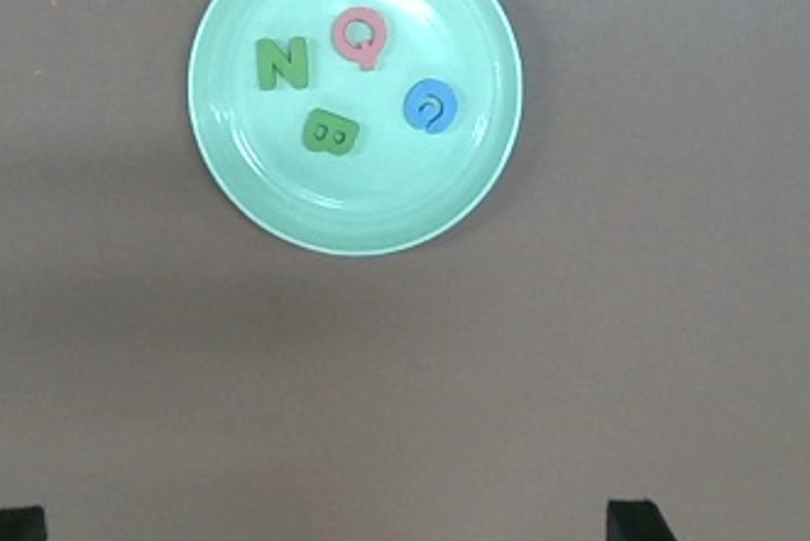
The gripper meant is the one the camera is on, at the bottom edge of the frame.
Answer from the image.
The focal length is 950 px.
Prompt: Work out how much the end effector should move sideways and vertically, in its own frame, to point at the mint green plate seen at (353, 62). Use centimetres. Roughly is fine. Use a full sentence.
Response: To line the gripper up with the mint green plate seen at (353, 62) in its own frame, it should move 1 cm left and 8 cm up.

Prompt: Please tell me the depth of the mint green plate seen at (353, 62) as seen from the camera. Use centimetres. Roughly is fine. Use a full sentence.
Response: The distance from the camera to the mint green plate is 58 cm.

